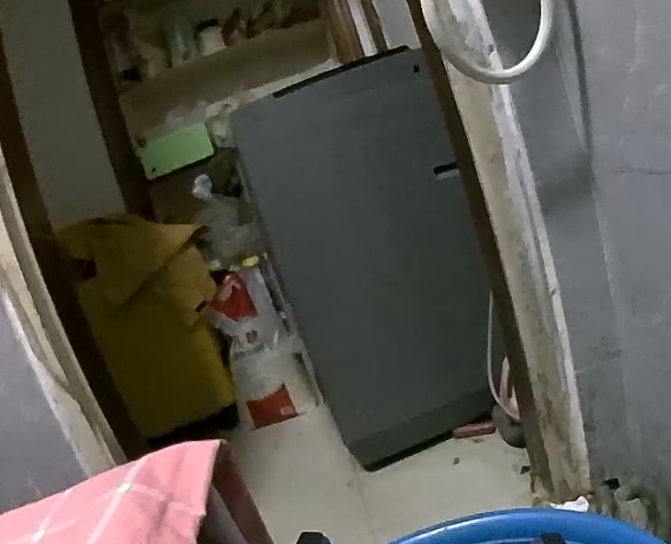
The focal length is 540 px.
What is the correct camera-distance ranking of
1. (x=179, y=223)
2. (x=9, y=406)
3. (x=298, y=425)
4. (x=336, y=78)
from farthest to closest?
(x=179, y=223)
(x=298, y=425)
(x=336, y=78)
(x=9, y=406)

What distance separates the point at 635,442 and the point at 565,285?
0.311 metres

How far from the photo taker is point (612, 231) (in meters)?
0.708

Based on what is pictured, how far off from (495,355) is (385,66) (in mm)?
668

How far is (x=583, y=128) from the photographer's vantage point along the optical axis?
70.4 cm

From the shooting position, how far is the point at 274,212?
3.501 feet

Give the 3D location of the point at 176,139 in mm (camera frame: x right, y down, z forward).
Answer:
(-552, -475, 1795)

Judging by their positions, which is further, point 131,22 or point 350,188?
point 131,22

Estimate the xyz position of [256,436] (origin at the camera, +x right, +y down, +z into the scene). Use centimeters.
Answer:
(-25.0, 49.4, 160.3)

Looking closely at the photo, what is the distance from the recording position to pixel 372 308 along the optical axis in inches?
43.93

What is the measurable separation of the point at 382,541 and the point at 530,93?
83.4 centimetres

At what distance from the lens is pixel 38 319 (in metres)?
0.716

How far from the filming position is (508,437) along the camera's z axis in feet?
3.629

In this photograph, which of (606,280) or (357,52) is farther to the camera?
(357,52)

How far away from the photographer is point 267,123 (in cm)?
104.5

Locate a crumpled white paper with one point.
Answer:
(575, 503)

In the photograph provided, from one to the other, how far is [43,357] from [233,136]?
1.779 ft

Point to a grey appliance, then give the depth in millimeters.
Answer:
(367, 259), 1105 millimeters

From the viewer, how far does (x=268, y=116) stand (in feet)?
3.425
